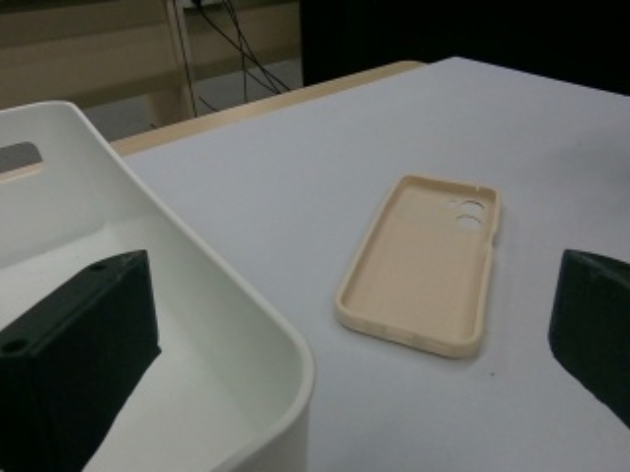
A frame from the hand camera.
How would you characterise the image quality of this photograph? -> The image is somewhat soft and grainy, with fairly dim lighting.
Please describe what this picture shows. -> The picture shows a beige phone case lying on a white table beside a white plastic bin, with dark gripper fingers at the left and right edges and some cables in the background.
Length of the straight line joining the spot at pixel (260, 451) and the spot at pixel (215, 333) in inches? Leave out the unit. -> 4.1
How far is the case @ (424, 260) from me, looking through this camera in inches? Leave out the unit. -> 11.4
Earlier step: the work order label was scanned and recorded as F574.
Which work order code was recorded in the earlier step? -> The recorded work order code was F574.
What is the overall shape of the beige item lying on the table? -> It is a shallow rectangle with rounded corners.
